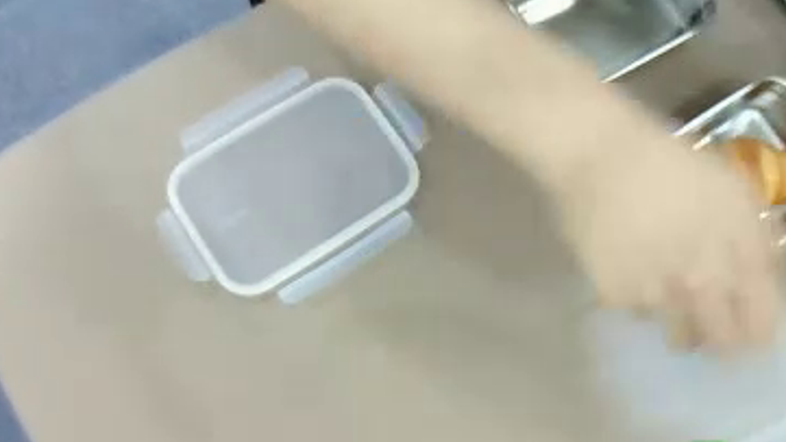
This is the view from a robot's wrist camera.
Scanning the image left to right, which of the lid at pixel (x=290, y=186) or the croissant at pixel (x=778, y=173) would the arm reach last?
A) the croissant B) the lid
A)
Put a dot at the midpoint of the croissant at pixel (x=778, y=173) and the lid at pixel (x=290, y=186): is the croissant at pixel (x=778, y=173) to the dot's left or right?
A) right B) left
A)
